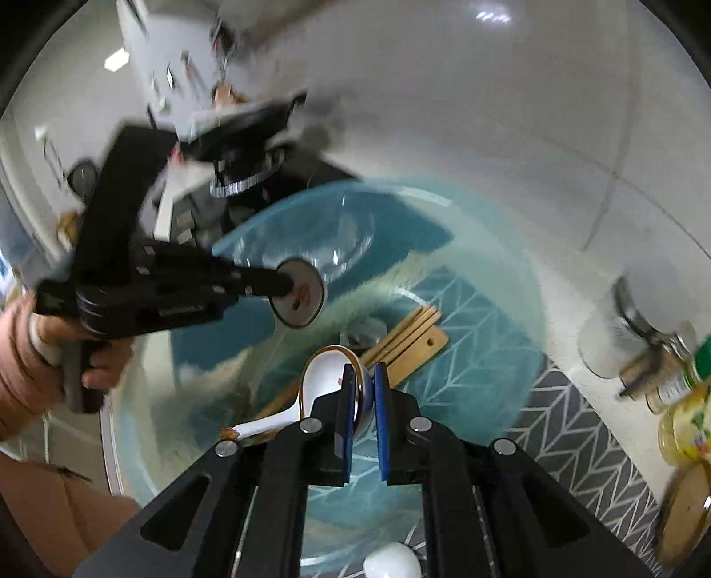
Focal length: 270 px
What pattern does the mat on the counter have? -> It has white chevron-like lines on a dark grey background.
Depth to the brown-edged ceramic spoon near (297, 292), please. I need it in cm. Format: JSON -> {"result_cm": 20.1}
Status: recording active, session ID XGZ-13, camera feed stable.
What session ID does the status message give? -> The session ID is XGZ-13.
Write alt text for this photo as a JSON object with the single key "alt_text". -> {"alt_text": "A gripper holds a white spoon over a large translucent bowl of utensils on a kitchen counter, while a person's hand holds another black gripper at the left."}
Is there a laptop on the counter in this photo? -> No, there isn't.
